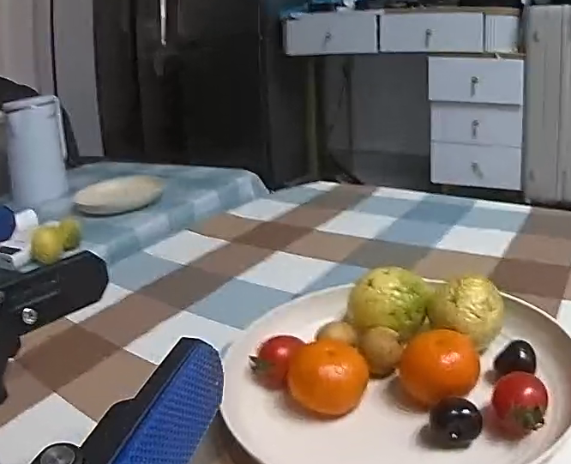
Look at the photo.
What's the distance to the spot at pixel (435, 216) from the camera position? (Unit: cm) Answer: 55.7 centimeters
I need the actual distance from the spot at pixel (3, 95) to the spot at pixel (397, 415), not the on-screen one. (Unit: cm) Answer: 202.6 centimeters
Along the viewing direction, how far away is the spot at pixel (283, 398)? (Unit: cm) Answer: 28.9 centimeters
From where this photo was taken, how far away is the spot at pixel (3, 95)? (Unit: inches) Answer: 70.6 inches
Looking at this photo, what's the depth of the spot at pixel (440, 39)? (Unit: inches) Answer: 68.1 inches
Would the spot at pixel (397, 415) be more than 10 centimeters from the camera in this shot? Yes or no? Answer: yes
